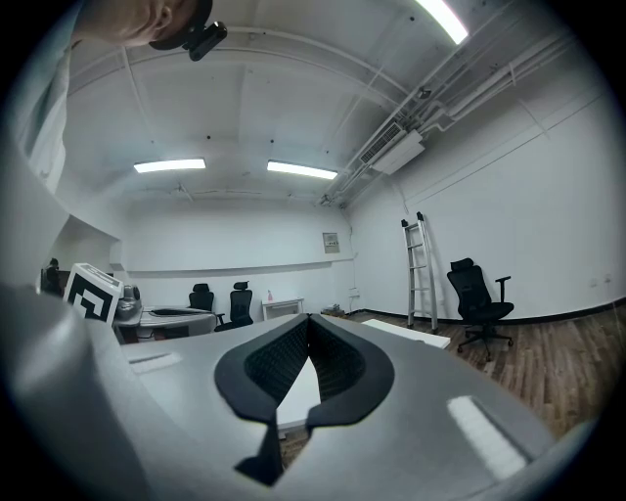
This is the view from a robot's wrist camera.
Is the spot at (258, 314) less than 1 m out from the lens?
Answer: nope
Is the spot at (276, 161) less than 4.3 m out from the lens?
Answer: yep
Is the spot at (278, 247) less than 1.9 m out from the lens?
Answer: nope
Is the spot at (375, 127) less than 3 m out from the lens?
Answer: yep
